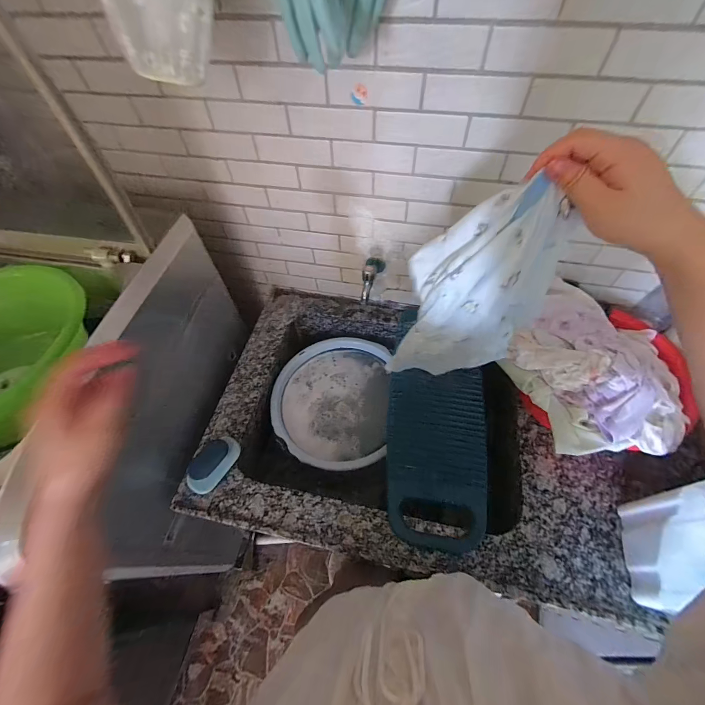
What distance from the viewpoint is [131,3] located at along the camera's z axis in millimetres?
354

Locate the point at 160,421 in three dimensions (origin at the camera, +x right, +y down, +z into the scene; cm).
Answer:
(-38.4, 13.7, 64.8)

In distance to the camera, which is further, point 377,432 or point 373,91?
point 377,432

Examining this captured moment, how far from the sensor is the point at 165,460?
2.190 ft

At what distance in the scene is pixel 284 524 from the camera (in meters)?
0.621

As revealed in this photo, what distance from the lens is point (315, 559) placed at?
1.338 m

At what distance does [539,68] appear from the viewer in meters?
0.443

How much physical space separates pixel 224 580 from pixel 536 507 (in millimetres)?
1208

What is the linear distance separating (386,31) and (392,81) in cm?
5.6

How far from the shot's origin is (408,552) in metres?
0.584

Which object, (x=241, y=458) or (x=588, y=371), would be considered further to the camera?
(x=241, y=458)

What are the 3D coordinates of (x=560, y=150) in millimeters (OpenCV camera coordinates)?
(153, -149, 239)

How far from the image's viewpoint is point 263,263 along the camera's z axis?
2.925 ft

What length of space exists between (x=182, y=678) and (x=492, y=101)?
1.833 metres

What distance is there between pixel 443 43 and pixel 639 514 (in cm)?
79.5

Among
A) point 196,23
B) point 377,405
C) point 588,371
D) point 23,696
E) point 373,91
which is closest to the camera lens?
point 23,696

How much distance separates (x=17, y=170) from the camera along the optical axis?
775 mm

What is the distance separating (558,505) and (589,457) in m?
0.131

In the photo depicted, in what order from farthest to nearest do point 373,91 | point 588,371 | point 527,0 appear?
1. point 588,371
2. point 373,91
3. point 527,0

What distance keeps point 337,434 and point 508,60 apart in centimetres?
75.3

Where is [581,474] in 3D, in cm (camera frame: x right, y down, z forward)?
(45.8, 24.3, 64.9)

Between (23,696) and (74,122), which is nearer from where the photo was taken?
(23,696)

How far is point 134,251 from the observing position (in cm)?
57.3
